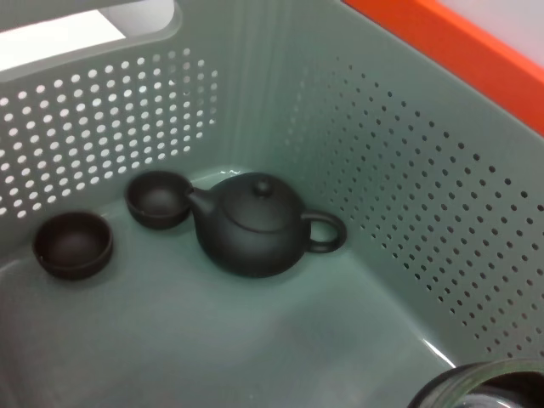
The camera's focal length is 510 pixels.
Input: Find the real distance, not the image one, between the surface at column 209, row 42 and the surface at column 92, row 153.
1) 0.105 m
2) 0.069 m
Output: 1
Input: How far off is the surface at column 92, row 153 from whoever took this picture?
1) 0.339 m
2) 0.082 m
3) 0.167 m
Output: 1
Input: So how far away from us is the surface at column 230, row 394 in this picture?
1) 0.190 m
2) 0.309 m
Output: 2
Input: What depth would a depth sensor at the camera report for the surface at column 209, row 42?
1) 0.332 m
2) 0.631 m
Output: 1
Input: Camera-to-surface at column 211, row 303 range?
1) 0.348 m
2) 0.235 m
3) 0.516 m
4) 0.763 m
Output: 1
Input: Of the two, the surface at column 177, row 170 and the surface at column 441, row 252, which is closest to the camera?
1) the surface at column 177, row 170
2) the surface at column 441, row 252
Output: 2
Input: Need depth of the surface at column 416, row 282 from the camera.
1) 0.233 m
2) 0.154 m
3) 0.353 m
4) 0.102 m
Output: 3
